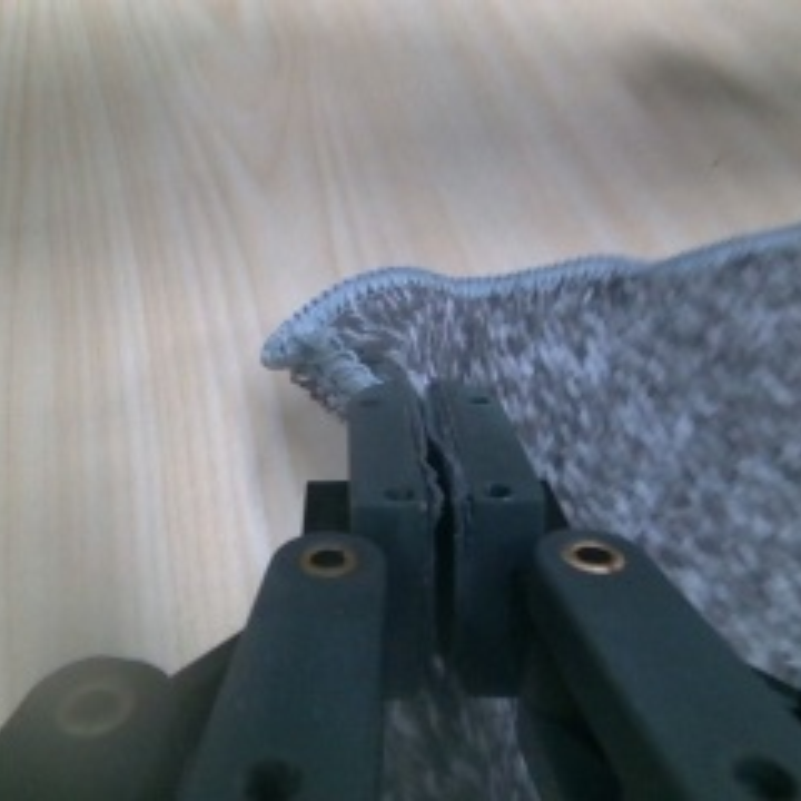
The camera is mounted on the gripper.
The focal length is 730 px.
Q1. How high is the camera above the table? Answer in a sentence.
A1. It's 4.6 in up.

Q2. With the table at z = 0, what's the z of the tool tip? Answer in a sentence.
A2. The drop is 0.7 in.

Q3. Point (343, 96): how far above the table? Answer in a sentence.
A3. Its height is 0.0 in.

